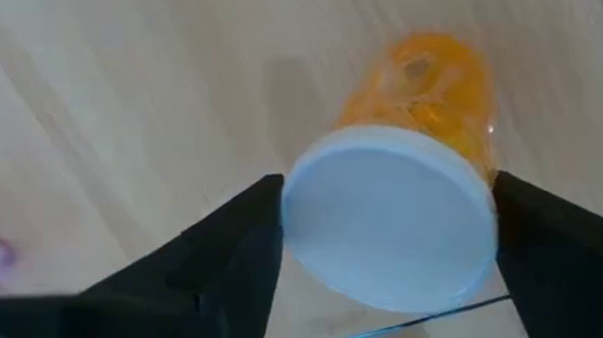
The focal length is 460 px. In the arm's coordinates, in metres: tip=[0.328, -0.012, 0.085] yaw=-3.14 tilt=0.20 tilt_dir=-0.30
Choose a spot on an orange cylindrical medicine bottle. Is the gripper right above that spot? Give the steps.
Orange cylindrical medicine bottle: at (412, 170)
Spot straight below the gripper: (393, 198)
Gap right in the picture ≈ 0.004 m
Gap up in the picture ≈ 0.017 m
Picture right, in the arm's axes = (cos(yaw), sin(yaw)) = (cos(-3.14), sin(-3.14)) = (-1.000, -0.002)
Picture up, in the arm's axes = (-sin(yaw), cos(yaw)) = (0.002, -1.000)
Move = gap right · picture right + gap up · picture up = 0.004 · (-1.000, -0.002) + 0.017 · (0.002, -1.000) = (-0.004, -0.017) m
Goal = tip + move = (0.328, -0.012) + (-0.004, -0.017) = (0.324, -0.029) m
Distance to move = √((-0.004)² + (-0.017)²) = 0.017 m
Lined up (within 0.02 m)? 0.017 < 0.02, so yes
